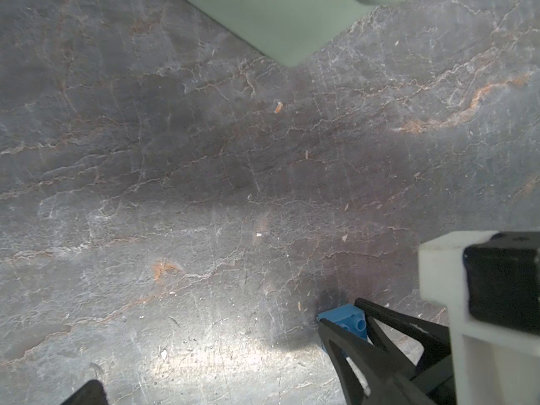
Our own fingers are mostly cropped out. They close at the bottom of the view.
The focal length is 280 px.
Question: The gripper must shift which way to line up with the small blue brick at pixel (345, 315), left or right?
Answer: right

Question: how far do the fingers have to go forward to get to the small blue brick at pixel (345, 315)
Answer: around 11.1 centimeters

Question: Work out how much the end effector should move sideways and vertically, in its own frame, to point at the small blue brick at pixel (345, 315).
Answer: 8.4 centimeters right; 6.3 centimeters down

